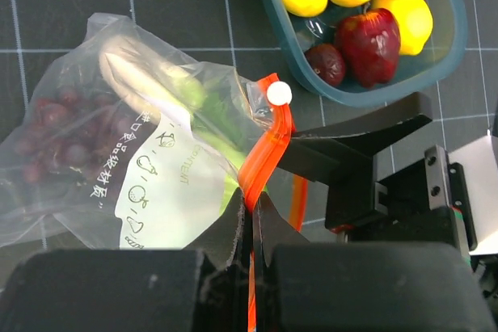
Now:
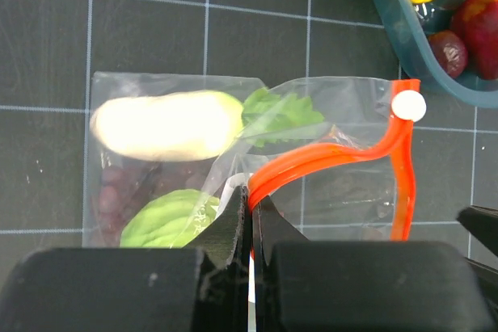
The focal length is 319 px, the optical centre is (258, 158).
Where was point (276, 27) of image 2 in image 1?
[204, 61]
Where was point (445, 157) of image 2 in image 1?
hidden
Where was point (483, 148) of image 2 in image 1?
hidden
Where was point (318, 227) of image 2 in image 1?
hidden
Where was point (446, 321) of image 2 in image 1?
on the gripper
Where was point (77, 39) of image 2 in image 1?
[12, 98]
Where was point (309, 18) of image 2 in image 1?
[232, 49]
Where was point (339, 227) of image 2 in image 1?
hidden
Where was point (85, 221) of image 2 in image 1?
hidden
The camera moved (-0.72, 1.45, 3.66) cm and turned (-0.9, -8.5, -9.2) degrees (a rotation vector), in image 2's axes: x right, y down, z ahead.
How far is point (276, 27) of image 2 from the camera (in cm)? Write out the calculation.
In image 1: (204, 61)
Lens distortion: small
Corrected for the turn = (204, 61) rotated by (0.9, 8.5, 9.2) degrees = (268, 53)
Disparity in y = 53 - 27 = 26 px
Pixels from centre = 53 - 158 = -105 px
Depth = (focal length × move down - pixels from centre × move ahead) / disparity = (319 × 1.45 - (-105) × 3.66) / 26 = (462.55 - (-384.3)) / 26 = 846.85 / 26 = 32.6 cm
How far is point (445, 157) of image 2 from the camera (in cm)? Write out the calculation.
In image 1: hidden, so can't triangulate
Depth ≈ 36.3 cm
